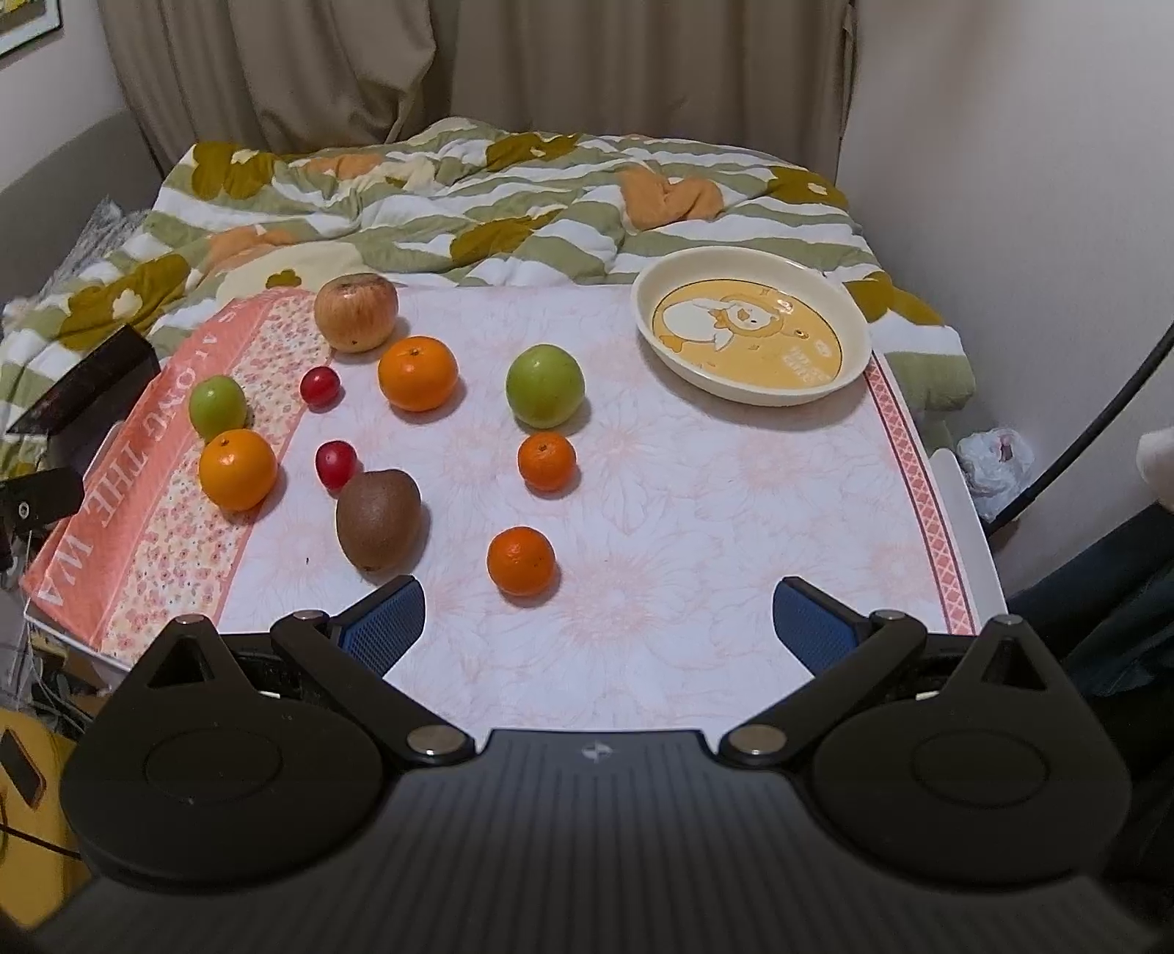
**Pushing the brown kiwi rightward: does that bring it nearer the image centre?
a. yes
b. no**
a.

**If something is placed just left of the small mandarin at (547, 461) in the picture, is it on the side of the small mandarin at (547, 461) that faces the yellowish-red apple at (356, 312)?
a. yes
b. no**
a.

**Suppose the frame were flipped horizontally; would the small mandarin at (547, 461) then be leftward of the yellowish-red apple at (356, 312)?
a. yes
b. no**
a.

